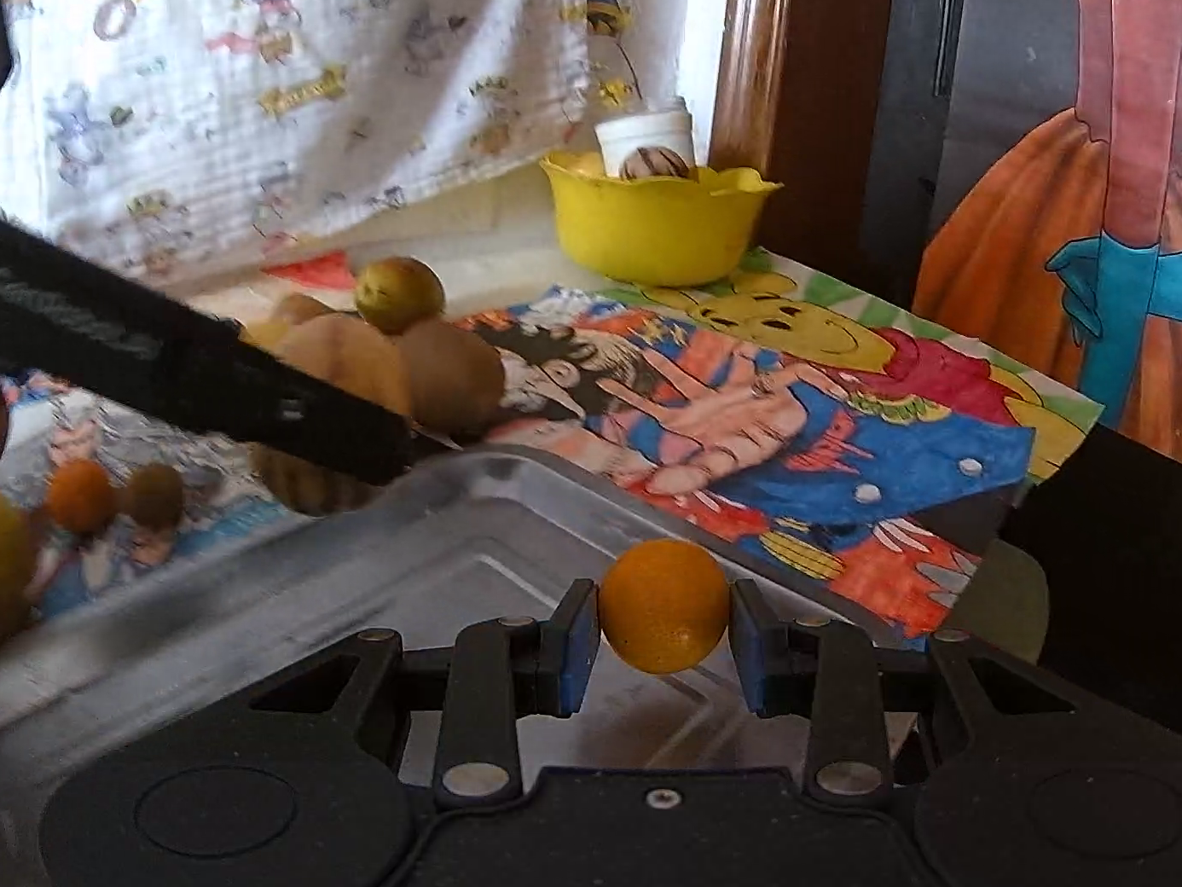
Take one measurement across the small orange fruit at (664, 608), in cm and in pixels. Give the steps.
Physical size: about 2.9 cm
Edge pixels: (664, 540), (664, 674)
Size in pixels = 674 - 540 = 134 px
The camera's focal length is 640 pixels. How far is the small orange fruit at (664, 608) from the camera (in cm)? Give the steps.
Distance from the camera = focal length * physical size / size in pixels = 640 * 2.9 / 134 = 13.9 cm
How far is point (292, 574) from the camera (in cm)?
19.2
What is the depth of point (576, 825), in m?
0.05
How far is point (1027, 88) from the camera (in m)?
0.56
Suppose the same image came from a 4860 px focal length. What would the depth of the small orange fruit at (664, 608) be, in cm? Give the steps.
Distance from the camera = focal length * physical size / size in pixels = 4860 * 2.9 / 134 = 105.2 cm
